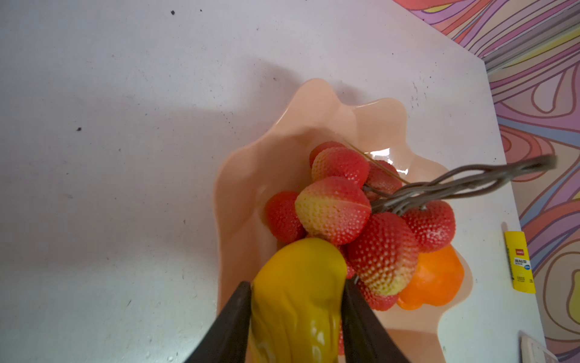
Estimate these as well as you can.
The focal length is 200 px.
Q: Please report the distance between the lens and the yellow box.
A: 36.0 centimetres
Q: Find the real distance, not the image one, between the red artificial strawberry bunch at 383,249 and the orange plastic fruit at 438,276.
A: 10.0 centimetres
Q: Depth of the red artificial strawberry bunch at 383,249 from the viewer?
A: 10.6 centimetres
